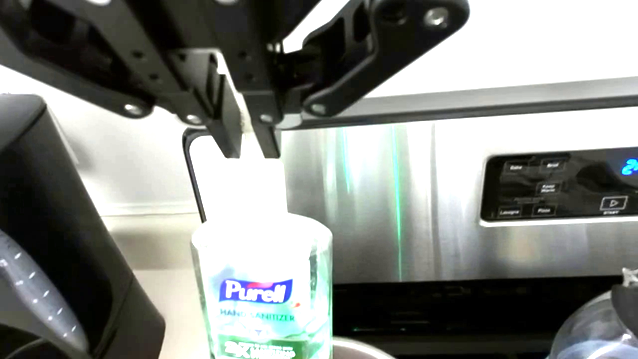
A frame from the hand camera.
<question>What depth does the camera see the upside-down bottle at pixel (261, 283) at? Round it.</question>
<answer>18 cm</answer>
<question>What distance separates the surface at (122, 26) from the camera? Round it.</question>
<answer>8 cm</answer>
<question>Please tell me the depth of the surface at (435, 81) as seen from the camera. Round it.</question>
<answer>38 cm</answer>
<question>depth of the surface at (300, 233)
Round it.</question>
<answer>19 cm</answer>
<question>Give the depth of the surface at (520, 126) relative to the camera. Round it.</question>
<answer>30 cm</answer>
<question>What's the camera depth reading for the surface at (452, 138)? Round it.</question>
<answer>31 cm</answer>
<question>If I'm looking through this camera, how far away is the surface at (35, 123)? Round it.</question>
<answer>33 cm</answer>
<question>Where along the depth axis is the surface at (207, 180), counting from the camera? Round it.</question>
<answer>32 cm</answer>
